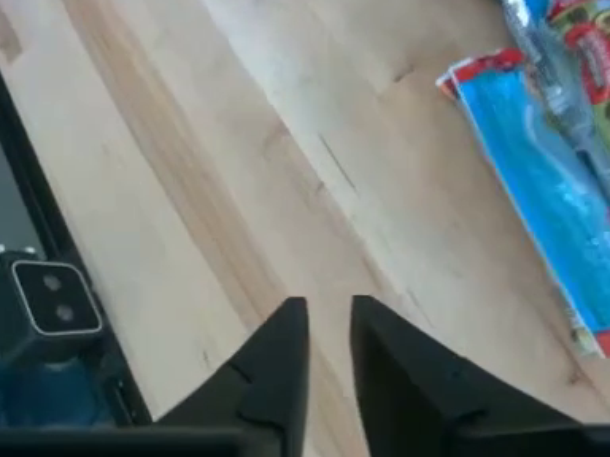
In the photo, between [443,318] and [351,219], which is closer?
[443,318]

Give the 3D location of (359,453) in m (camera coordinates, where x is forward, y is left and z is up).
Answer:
(0.227, -0.024, -0.099)

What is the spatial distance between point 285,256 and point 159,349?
0.083 metres

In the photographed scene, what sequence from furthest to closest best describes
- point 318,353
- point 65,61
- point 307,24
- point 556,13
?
point 65,61 > point 307,24 > point 318,353 > point 556,13

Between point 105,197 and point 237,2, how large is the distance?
0.134 metres

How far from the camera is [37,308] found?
239 millimetres

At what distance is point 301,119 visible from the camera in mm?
266

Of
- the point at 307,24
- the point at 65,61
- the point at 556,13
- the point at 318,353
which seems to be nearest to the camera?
the point at 556,13

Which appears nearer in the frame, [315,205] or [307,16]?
[315,205]

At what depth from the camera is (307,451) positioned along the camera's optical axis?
23.4 cm

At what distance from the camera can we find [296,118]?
0.266 metres

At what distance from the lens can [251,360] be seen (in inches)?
2.93

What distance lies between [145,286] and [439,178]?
0.161 metres

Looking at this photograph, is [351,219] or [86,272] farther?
[86,272]

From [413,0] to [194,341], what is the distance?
20.3 cm

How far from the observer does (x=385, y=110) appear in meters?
0.252

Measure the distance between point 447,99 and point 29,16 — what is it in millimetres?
283

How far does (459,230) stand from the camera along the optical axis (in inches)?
9.11

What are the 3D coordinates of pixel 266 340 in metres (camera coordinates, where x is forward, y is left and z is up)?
(0.082, 0.006, -0.018)

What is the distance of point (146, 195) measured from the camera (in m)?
0.286

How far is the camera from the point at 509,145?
0.213 m

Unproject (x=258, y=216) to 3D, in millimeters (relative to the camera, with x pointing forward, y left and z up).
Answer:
(263, 24, 6)

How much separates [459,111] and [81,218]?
0.215 metres
